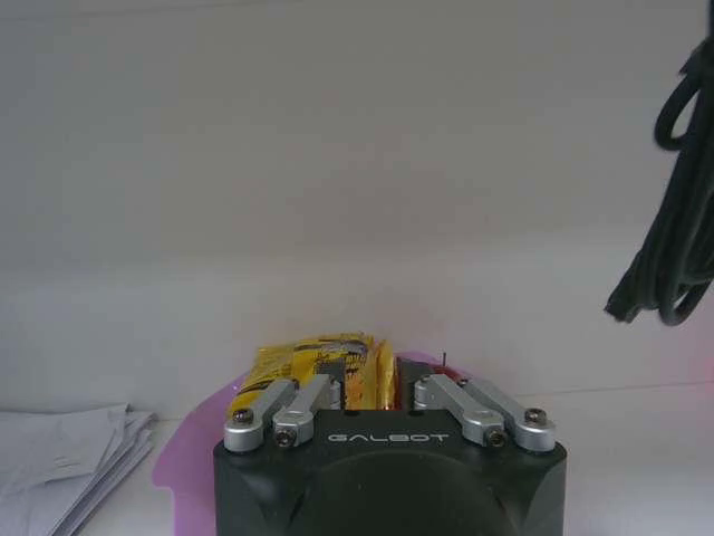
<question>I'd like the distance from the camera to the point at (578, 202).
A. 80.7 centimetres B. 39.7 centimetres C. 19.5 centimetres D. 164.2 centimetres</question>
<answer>B</answer>
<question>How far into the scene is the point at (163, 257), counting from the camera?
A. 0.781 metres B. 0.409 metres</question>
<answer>B</answer>
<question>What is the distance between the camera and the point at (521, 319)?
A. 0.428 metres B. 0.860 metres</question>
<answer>A</answer>
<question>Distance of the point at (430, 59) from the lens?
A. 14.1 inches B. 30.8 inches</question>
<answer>A</answer>
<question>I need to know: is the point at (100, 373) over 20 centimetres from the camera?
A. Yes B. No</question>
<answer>A</answer>
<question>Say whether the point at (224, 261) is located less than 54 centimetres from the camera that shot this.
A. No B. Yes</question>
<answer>B</answer>
